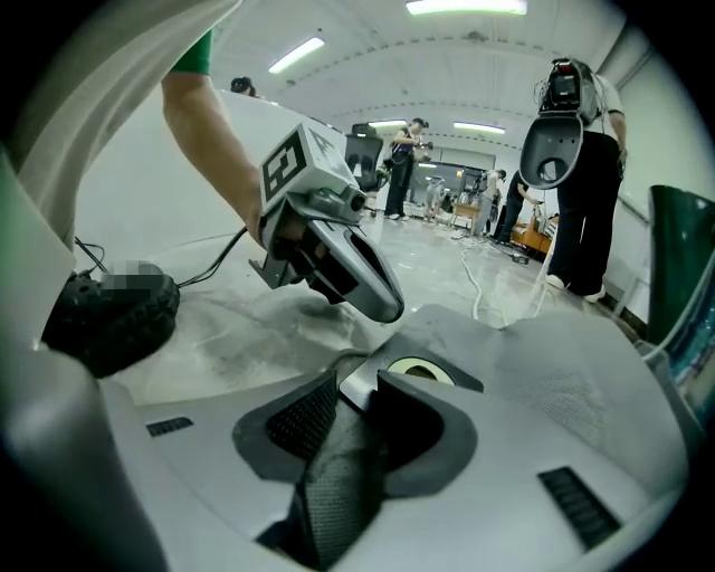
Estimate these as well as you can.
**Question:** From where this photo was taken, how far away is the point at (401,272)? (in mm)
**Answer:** 379

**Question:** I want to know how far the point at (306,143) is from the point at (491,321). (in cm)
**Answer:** 33.6

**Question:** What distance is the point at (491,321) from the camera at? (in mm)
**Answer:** 233

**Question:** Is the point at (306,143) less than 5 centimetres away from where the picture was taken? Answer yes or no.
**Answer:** No

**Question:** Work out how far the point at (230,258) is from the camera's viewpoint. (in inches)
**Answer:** 13.8

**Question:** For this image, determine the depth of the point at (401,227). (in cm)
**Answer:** 131.8

